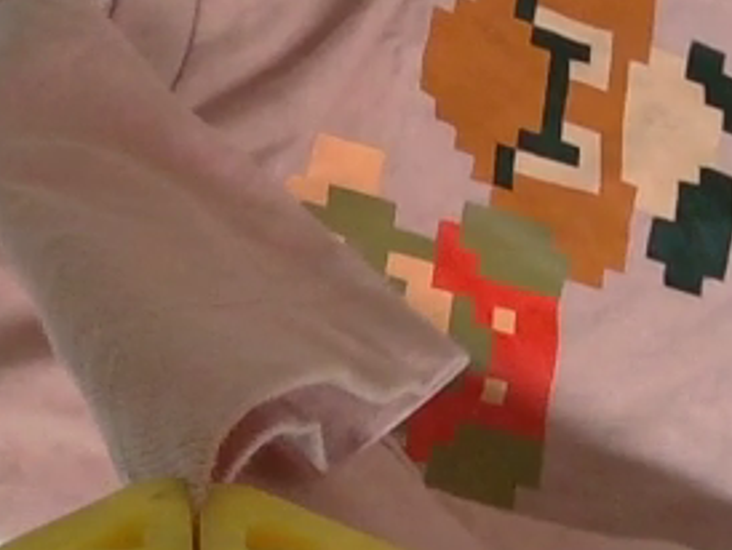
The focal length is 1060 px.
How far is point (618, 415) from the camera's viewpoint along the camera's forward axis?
1.080ft

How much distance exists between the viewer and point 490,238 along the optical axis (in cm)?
31.8

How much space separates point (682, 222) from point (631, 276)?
2.6cm

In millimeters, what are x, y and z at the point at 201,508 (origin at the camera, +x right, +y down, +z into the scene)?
(-13, 19, 87)

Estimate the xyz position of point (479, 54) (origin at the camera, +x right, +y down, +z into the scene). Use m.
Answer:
(0.033, -0.066, 0.322)

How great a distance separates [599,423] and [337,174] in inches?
4.12

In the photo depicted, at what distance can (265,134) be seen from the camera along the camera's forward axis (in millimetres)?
291

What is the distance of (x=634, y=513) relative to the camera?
1.074 feet

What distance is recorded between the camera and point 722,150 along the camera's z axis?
35.6cm

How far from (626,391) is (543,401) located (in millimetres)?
28

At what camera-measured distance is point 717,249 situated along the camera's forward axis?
13.82 inches

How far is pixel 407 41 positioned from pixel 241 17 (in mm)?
51

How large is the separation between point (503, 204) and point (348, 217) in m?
0.050

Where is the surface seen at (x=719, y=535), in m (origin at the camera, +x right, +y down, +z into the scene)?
(0.100, 0.074, 0.338)

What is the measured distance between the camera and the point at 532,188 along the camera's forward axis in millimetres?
325

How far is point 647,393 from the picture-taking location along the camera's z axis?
334mm

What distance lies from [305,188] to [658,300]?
116mm

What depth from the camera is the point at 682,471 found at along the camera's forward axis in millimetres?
336
